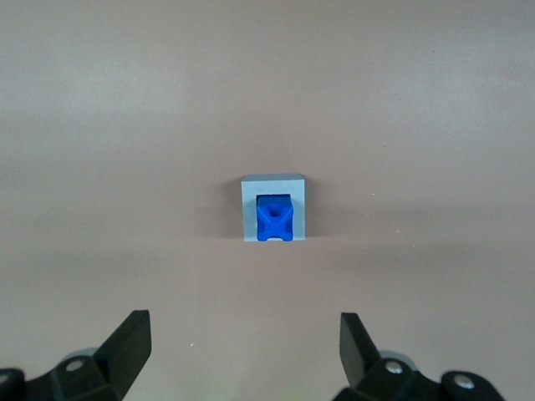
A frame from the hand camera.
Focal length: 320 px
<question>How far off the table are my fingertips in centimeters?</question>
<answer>The drop is 39.4 cm.</answer>
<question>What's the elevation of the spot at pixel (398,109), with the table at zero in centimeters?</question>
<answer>It's 0.0 cm up.</answer>
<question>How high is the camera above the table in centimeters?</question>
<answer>It's 53.5 cm up.</answer>
